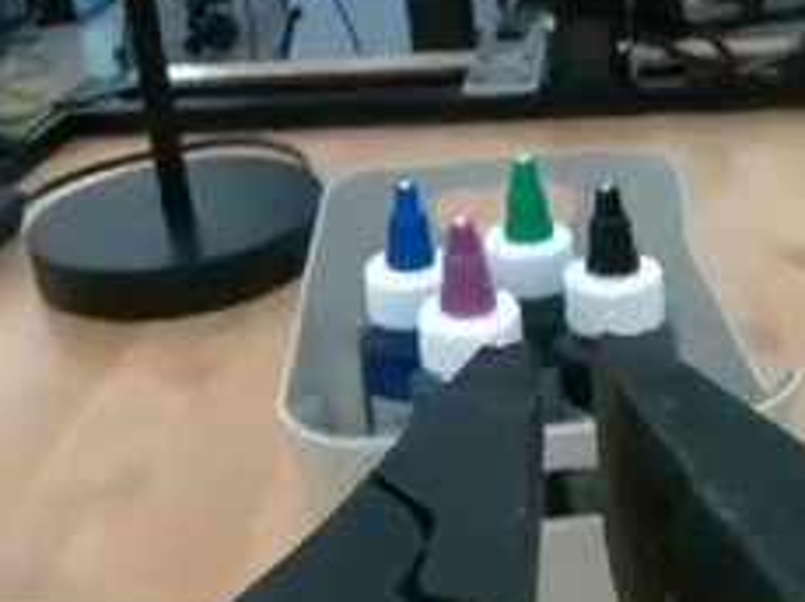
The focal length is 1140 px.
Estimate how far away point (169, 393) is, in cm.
46.7
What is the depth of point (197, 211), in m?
0.584
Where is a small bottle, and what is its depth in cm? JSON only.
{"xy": [477, 316], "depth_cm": 30.0}
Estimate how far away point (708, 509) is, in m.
0.072
